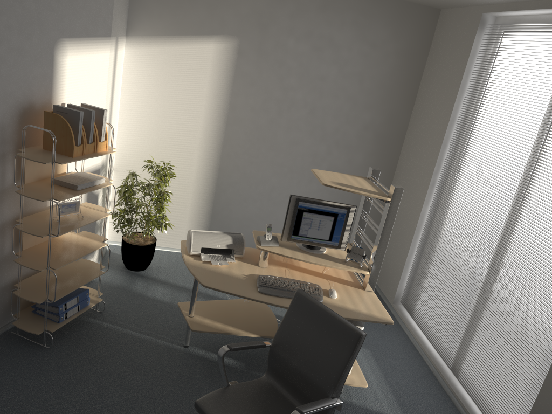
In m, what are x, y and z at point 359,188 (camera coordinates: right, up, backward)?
(0.61, 0.14, -3.49)

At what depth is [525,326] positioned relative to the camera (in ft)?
10.6

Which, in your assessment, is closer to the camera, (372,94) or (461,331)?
(461,331)

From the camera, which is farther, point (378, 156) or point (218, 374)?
point (378, 156)

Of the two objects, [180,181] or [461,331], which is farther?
[180,181]

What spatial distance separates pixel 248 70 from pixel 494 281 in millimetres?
2940

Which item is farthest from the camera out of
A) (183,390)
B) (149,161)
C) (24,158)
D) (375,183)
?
(149,161)

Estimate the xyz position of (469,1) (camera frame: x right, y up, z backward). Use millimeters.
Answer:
(1636, 1741, -4047)

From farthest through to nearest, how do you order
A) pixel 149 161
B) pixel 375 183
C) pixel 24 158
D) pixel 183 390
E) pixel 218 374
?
1. pixel 149 161
2. pixel 375 183
3. pixel 218 374
4. pixel 183 390
5. pixel 24 158

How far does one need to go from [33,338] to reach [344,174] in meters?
2.63

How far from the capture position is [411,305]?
4.74 metres

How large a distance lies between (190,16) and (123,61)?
2.49 ft

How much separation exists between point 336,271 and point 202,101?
2.21 metres

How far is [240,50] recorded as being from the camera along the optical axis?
15.3 ft

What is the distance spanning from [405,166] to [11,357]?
3.98 m

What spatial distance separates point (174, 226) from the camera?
5.20 meters

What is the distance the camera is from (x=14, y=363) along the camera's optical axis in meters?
3.22

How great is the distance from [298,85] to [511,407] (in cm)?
336

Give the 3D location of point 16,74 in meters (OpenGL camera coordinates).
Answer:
(-1.63, 0.83, -3.00)

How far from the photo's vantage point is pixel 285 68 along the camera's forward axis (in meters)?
4.80

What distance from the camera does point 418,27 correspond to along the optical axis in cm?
485

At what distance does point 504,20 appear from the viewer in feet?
13.2

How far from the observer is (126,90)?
15.3ft
